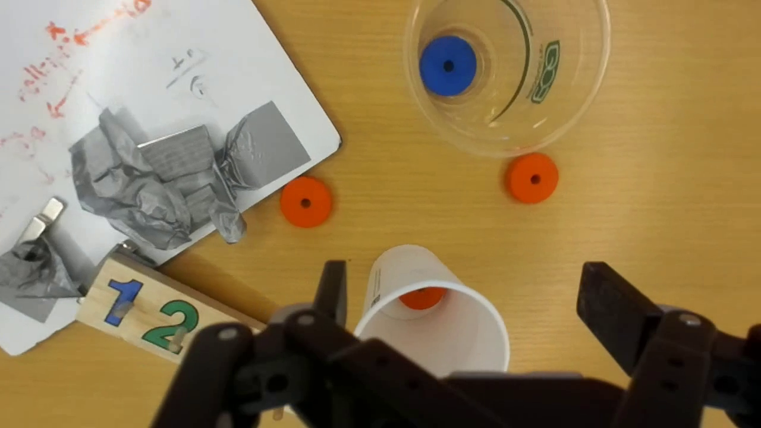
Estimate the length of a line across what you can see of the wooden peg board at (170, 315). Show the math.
Physical size ≈ 5.3 cm
Endpoints: (152, 353), (185, 286)
Size in the image = √((185 - 152)² + (353 - 286)²) = 75 px
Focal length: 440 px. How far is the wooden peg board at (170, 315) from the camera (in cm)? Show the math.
Distance = focal length · physical size / size in the image = 440 · 5.3 / 75 = 31.1 cm
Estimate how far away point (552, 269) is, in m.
0.343
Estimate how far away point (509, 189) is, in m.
0.318
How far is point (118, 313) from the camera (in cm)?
29.1
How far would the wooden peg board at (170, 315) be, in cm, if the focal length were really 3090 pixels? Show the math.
Distance = focal length · physical size / size in the image = 3090 · 5.3 / 75 = 218.4 cm
